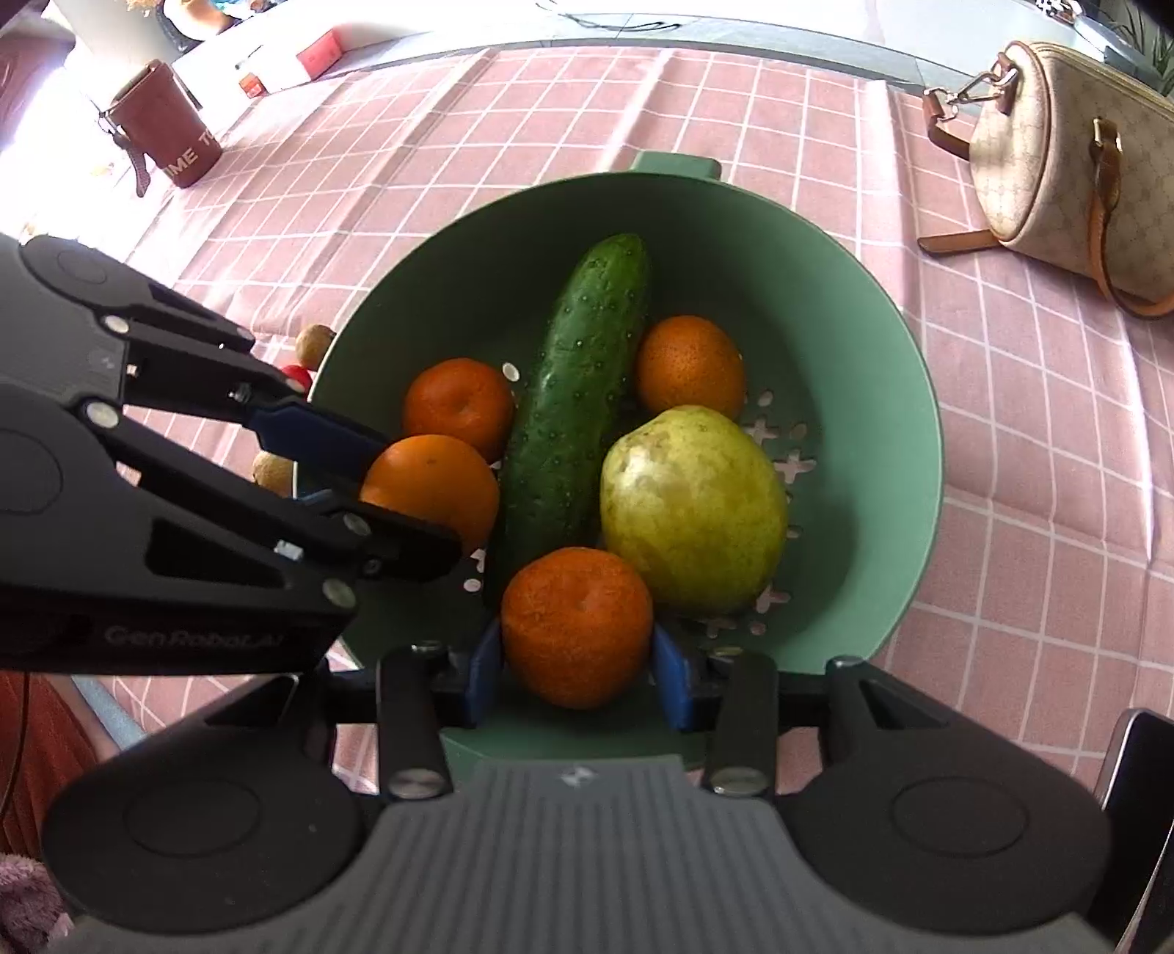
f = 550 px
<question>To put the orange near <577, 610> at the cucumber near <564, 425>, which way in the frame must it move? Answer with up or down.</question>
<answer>Up.</answer>
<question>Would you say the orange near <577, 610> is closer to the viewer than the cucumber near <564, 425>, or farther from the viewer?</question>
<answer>Closer.</answer>
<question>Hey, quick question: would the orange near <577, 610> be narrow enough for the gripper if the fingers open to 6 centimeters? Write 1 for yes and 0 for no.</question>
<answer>1</answer>
